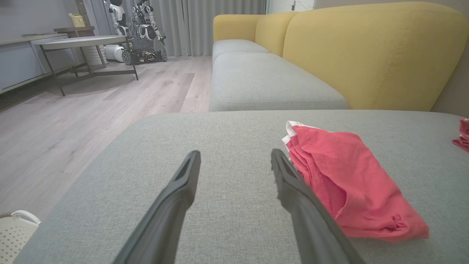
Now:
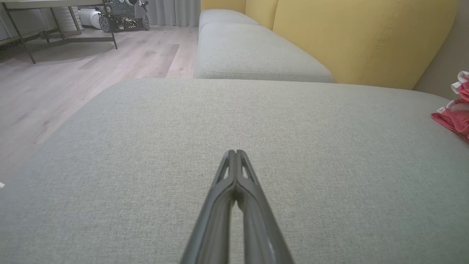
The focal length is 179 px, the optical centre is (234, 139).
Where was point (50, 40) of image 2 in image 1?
[78, 74]
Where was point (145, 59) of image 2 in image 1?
[163, 89]
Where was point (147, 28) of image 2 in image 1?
[165, 59]
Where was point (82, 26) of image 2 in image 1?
[107, 60]
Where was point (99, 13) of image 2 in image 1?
[122, 48]
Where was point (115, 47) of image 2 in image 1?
[136, 79]
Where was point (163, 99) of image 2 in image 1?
[183, 136]
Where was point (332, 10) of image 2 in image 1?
[340, 38]
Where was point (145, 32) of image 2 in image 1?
[163, 63]
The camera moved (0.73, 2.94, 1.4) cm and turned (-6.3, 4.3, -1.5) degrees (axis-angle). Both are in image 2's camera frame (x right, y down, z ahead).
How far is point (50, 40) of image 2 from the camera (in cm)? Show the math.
In image 1: (78, 74)
Lens distortion: too large to triangulate
Depth ~ 199.3 cm
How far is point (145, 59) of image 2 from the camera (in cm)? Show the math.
In image 1: (163, 89)
Lens distortion: small
Corrected for the turn = (163, 89) rotated by (6.3, -4.3, 1.5) degrees = (145, 63)
Disparity in y = 63 - 59 = 4 px, too small to triangulate
Depth ~ 166.6 cm
